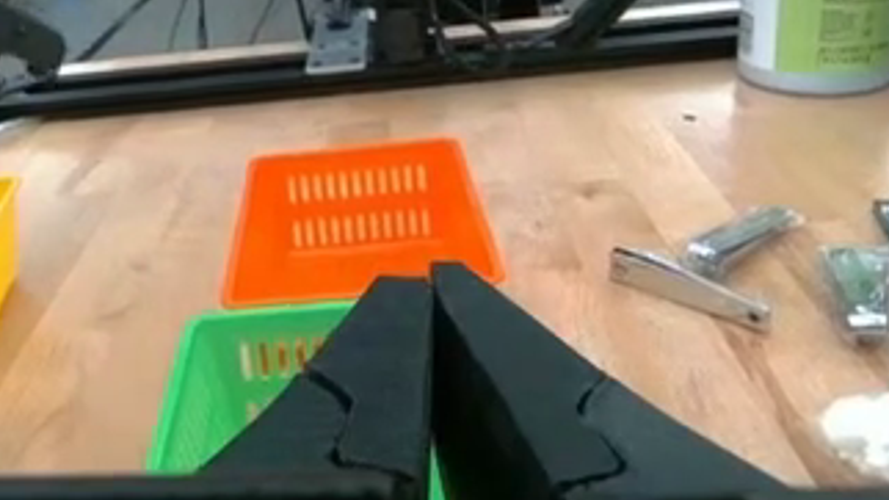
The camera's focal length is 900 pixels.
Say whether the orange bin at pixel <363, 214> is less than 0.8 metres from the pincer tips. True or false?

true

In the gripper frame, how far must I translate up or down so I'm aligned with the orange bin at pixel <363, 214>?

down by 0.151 metres

